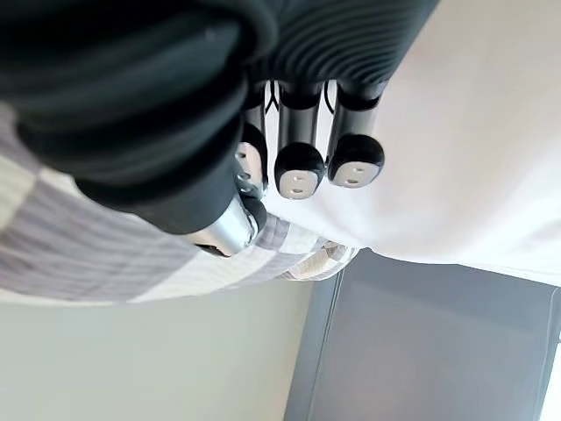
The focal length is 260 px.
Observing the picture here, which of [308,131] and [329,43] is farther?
[308,131]

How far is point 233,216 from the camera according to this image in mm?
106

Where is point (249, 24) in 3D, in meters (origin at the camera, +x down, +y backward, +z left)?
(-0.039, -0.052, 0.005)

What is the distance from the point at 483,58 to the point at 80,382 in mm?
898

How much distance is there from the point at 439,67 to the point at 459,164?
0.288 feet

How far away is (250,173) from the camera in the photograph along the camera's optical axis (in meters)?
0.132

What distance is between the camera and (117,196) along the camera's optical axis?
0.069m

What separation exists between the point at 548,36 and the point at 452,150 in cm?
9.2

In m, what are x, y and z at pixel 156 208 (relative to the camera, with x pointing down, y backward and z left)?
(-0.004, -0.074, 0.033)

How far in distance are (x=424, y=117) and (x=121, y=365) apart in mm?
855

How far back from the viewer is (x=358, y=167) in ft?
0.398

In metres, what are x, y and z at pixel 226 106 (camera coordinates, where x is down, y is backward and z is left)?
(-0.026, -0.061, 0.011)

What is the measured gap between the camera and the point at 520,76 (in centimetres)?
18.5

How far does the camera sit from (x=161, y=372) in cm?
79.4

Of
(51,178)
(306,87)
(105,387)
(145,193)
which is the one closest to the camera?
(145,193)

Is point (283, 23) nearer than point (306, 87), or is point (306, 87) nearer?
point (283, 23)

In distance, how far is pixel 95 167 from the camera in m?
0.059

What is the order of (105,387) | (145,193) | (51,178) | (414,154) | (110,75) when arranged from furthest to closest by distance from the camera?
(105,387) > (414,154) > (51,178) > (145,193) > (110,75)

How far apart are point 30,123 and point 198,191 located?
37 mm

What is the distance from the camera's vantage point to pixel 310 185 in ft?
0.445

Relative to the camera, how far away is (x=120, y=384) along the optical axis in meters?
0.703

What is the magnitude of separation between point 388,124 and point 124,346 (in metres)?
0.804

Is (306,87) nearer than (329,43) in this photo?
No
